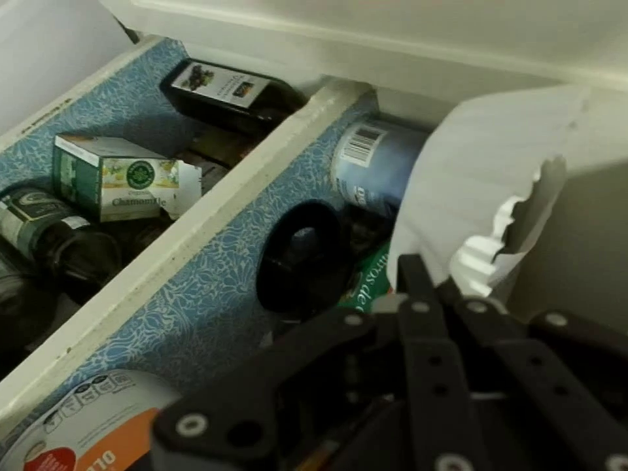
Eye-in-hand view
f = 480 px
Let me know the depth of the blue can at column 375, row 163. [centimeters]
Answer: About 40.9 centimeters from the camera.
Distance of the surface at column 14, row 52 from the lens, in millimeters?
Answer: Roughly 572 millimeters.
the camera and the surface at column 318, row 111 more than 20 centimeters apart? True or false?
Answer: True.
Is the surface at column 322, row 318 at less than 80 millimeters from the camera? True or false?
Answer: False.
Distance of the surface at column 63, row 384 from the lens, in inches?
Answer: Estimated at 12.2 inches.
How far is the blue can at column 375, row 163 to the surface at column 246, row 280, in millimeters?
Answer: Best guess: 148 millimeters.
